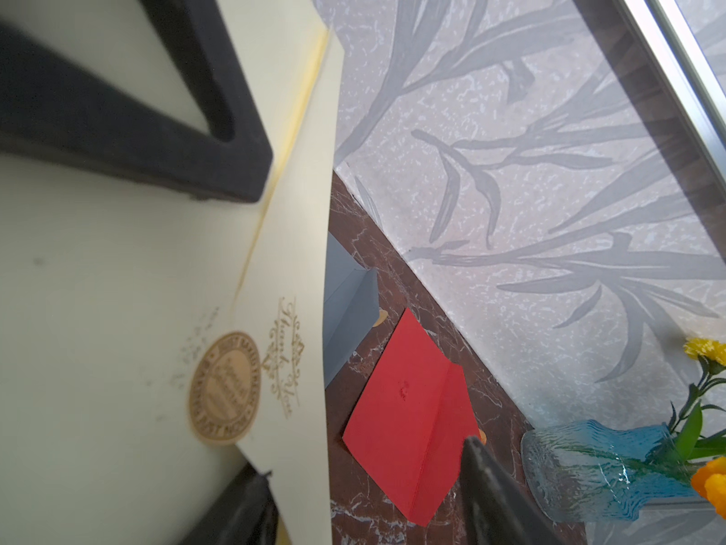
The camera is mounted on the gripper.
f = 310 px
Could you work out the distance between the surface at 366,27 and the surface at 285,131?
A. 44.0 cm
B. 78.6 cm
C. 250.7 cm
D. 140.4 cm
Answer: A
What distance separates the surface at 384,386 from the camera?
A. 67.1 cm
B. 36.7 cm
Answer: B
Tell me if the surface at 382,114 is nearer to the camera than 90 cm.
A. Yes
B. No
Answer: A
